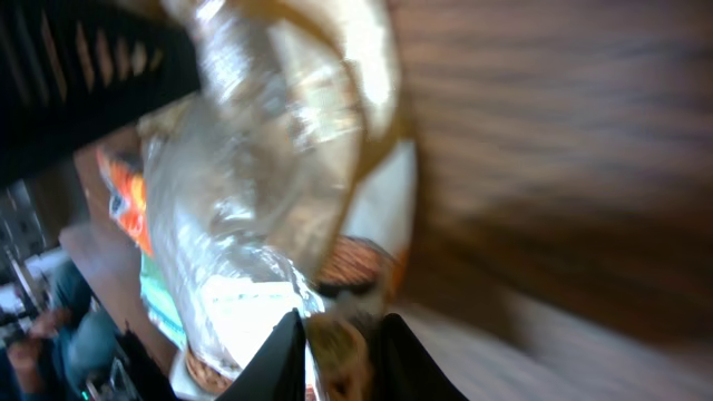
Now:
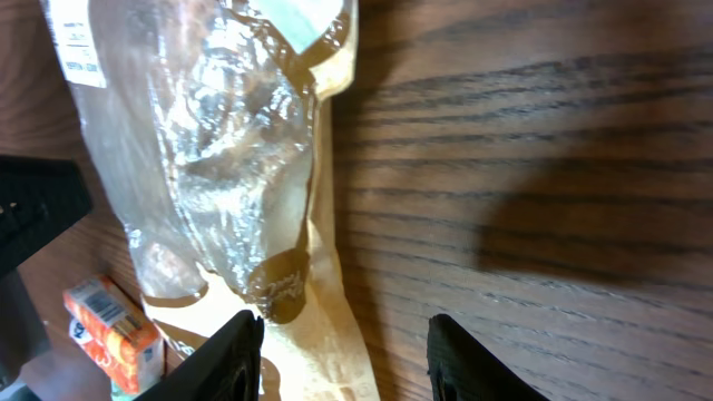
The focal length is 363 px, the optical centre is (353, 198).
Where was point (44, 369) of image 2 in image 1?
[84, 243]
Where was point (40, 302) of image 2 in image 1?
[85, 173]
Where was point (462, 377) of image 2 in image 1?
on the gripper
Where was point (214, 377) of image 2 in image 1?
on the gripper
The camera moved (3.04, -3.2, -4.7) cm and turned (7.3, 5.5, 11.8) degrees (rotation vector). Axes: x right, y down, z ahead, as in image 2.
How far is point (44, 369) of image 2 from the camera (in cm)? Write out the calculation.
Match in image 1: (84, 243)
Lens distortion: small
Without the rotation = (84, 243) rotated by (-7.3, -5.5, -11.8) degrees = (37, 362)
Shift in x = 37 - 44 = -7 px, too small to triangulate
Depth by eye ≈ 50.4 cm
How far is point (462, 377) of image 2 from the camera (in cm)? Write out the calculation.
Match in image 1: it moves with the camera, so can't triangulate
Depth by eye ≈ 6.8 cm
